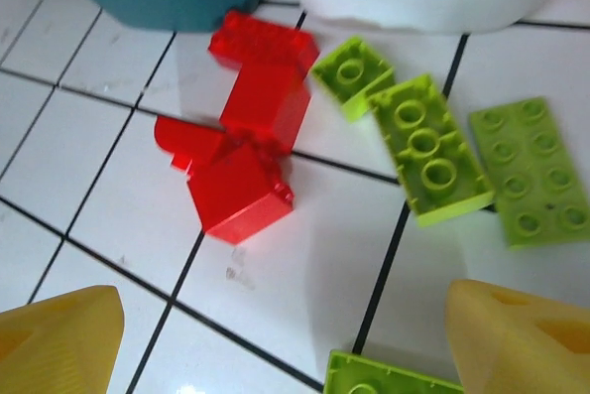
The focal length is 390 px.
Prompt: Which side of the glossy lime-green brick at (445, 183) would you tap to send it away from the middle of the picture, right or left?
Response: left

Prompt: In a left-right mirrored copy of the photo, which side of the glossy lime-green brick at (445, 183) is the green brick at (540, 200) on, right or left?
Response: left

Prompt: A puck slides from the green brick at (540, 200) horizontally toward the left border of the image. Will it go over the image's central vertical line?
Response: yes

